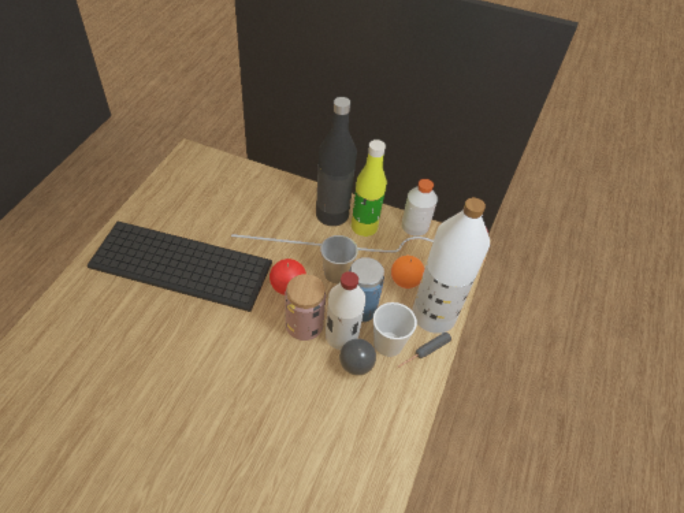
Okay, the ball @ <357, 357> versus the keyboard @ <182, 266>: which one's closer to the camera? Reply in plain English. The ball is in front.
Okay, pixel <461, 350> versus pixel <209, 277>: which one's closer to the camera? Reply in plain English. Pixel <209, 277> is in front.
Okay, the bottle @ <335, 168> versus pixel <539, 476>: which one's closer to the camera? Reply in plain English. The bottle @ <335, 168> is in front.
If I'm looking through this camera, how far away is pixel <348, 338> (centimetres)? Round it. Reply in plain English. Depth: 103 centimetres.
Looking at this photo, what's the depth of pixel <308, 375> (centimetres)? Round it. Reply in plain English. The camera is 102 centimetres from pixel <308, 375>.
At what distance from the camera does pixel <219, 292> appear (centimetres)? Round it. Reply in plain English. It's 110 centimetres away.
